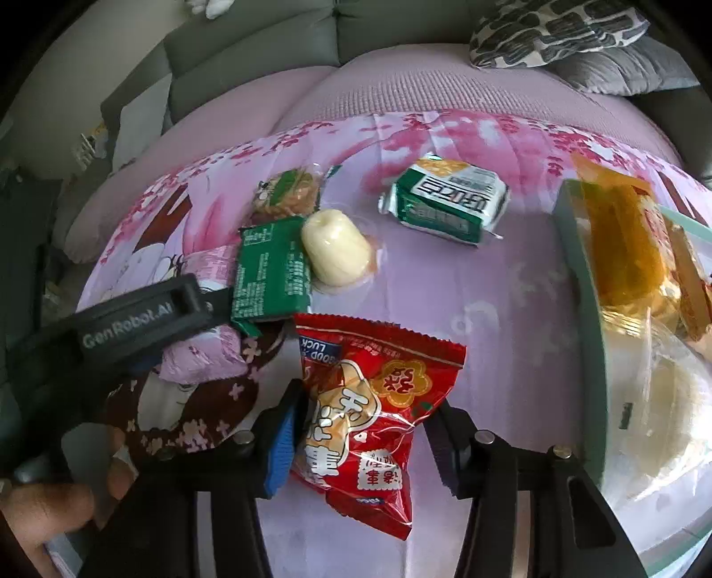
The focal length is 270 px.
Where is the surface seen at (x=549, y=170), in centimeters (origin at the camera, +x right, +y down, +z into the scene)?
(15.1, -11.4, 15.8)

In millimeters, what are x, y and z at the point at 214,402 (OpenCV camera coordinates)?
(-89, 54, 144)

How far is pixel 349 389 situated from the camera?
9.1 cm

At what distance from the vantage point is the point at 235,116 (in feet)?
1.418

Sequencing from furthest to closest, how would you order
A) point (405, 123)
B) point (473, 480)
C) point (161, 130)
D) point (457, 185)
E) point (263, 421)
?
1. point (161, 130)
2. point (405, 123)
3. point (457, 185)
4. point (263, 421)
5. point (473, 480)

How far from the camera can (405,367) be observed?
0.310ft

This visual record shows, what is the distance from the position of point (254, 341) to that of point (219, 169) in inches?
10.02

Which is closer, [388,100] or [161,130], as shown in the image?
[388,100]

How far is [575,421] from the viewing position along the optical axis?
0.307 ft

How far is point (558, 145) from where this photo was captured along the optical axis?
0.553ft

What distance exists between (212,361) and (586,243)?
20.5 cm

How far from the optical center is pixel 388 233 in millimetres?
165

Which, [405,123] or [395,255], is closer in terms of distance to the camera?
[395,255]

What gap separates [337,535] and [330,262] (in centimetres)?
14.1

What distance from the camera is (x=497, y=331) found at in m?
0.123

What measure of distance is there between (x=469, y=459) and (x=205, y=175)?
378 mm

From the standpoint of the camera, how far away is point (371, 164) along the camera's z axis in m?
0.200

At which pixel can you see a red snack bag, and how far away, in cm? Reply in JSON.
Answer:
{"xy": [370, 418], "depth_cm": 8.9}
